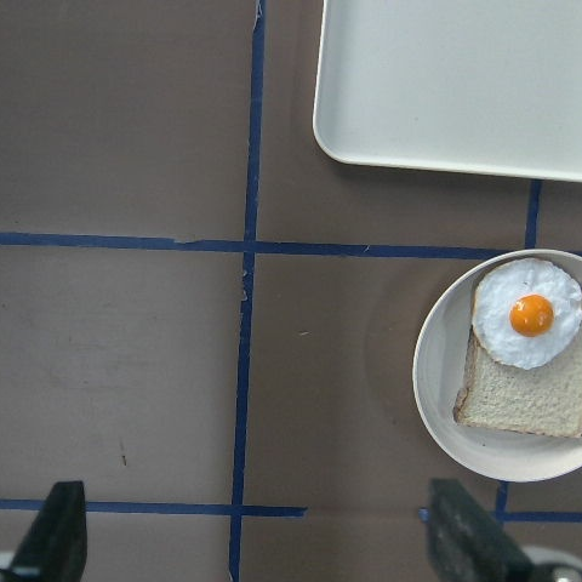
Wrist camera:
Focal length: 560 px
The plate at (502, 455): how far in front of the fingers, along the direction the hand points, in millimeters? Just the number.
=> 327
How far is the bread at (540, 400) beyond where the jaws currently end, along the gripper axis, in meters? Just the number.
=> 0.318
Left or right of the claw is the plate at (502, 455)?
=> right
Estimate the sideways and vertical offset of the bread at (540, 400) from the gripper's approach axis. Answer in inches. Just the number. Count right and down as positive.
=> 10.6, 2.8
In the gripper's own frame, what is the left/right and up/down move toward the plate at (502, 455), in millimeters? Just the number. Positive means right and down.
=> 246, 123
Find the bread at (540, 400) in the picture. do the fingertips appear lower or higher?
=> lower
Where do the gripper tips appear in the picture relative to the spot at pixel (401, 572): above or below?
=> above
